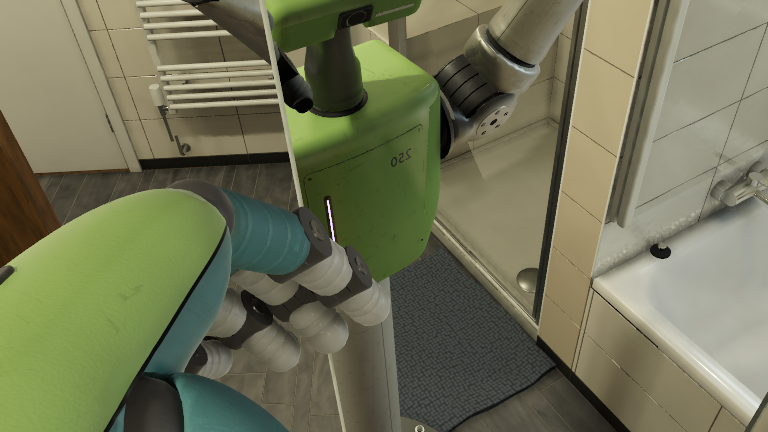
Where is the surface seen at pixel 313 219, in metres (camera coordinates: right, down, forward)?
(-0.019, 0.001, 0.188)

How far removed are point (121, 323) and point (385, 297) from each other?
0.124 meters

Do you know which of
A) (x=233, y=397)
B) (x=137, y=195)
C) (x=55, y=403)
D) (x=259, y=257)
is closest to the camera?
(x=55, y=403)

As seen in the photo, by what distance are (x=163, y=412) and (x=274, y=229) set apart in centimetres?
7.1

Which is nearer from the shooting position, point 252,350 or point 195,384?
point 195,384

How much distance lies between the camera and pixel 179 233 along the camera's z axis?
11.8 centimetres

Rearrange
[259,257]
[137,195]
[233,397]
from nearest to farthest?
[233,397] < [137,195] < [259,257]

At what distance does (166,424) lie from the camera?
9.2cm

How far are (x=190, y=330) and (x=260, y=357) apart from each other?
110 millimetres

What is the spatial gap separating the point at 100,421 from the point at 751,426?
0.585 m

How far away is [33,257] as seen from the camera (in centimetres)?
10.8

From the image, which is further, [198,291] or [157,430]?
[198,291]

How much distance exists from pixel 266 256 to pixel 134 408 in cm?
7.1

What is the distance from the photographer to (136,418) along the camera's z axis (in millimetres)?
90

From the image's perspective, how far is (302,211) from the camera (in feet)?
0.602

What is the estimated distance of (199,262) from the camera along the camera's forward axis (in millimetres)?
118

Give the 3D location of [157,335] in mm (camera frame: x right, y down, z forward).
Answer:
(-33, 18, 101)

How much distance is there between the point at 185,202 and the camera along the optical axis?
0.422ft

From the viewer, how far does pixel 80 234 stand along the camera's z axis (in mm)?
112

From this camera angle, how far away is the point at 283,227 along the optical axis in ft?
0.540

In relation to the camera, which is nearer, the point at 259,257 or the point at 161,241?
the point at 161,241

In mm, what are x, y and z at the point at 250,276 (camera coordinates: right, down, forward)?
(-39, 18, 198)
